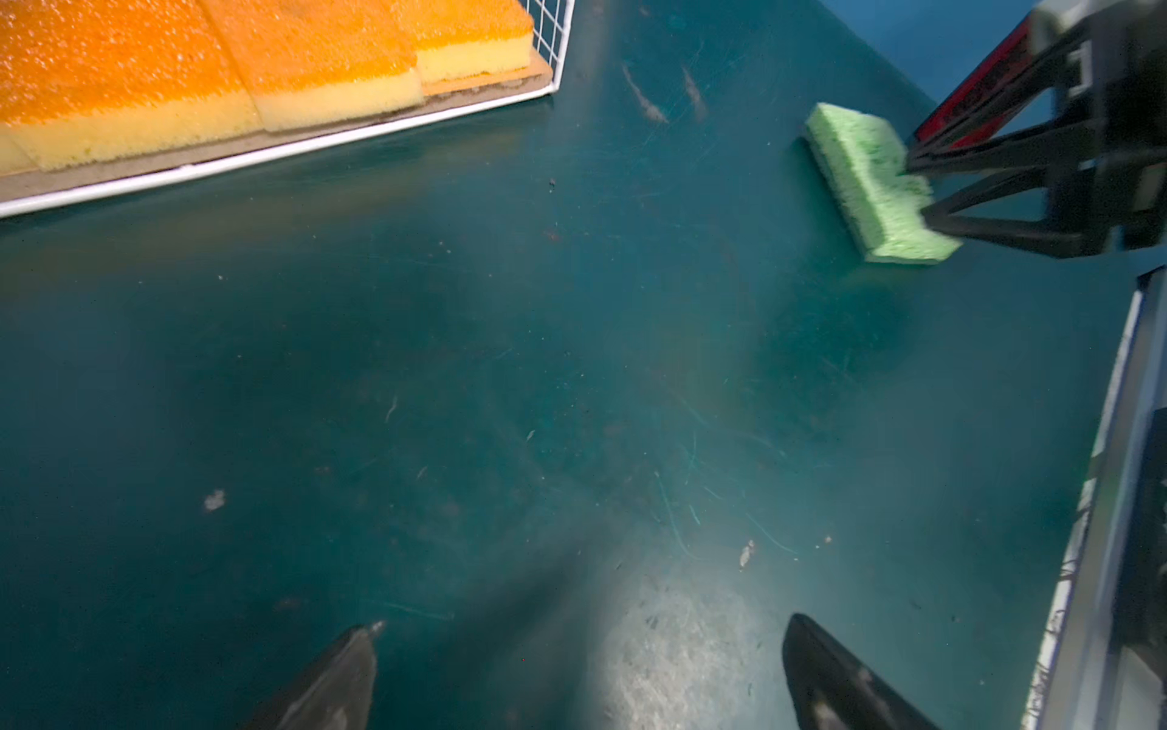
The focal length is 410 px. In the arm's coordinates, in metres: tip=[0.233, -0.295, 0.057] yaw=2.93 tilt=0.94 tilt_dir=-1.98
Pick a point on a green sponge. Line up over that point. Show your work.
Green sponge: at (865, 171)
Spot straight below the gripper: (533, 637)
Gap right in the image ≈ 0.204 m
Gap up in the image ≈ 0.248 m
Image right, in the arm's axes = (cos(yaw), sin(yaw)) = (cos(2.93), sin(2.93)) = (-0.978, 0.210)
Image up, in the arm's axes = (-sin(yaw), cos(yaw)) = (-0.210, -0.978)
Move = gap right × image right + gap up × image up = 0.204 × (-0.978, 0.210) + 0.248 × (-0.210, -0.978) = (-0.252, -0.200) m
Target = tip + move = (0.233, -0.295) + (-0.252, -0.200) = (-0.019, -0.495) m
Distance to move = √((-0.252)² + (-0.200)²) = 0.322 m
Lined up before moving (within 0.02 m)? 0.322 ≥ 0.02, so no
